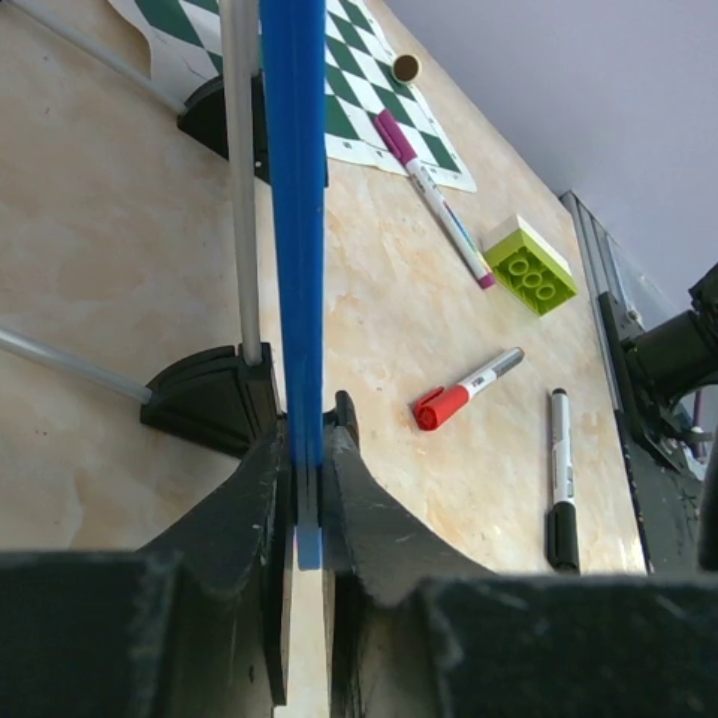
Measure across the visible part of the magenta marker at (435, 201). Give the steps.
True size ~ 14.1 cm
Edges: (379, 115), (490, 286)
Size in the image = sqrt((490 - 379)**2 + (286 - 115)**2) = 204 px
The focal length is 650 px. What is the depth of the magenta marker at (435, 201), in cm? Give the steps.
Distance = focal length * true size / size in the image = 650 * 14.1 / 204 = 44.9 cm
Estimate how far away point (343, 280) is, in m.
0.311
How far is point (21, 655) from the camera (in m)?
0.031
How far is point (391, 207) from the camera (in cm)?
39.6
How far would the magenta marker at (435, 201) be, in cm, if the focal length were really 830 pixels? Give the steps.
Distance = focal length * true size / size in the image = 830 * 14.1 / 204 = 57.4 cm
